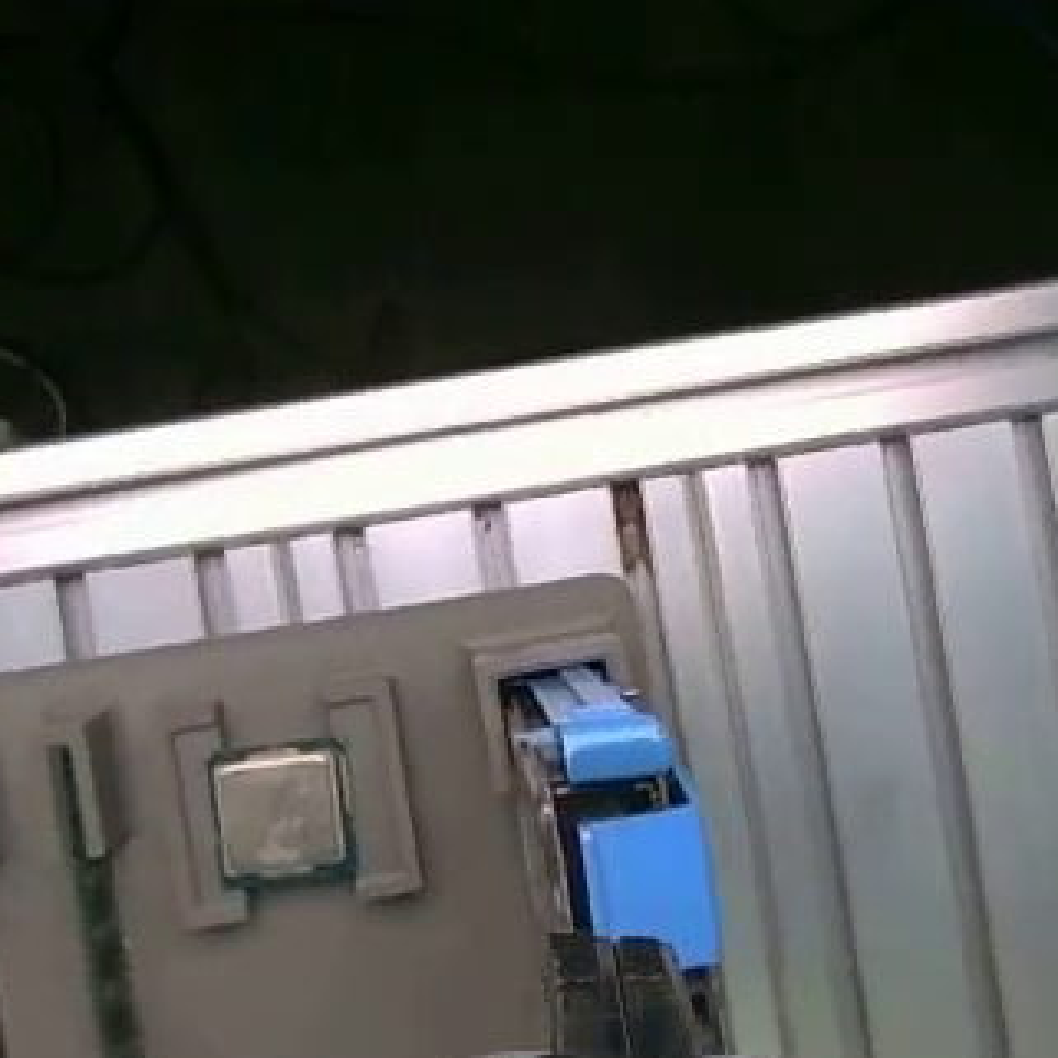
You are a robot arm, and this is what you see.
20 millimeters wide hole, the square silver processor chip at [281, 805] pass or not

no

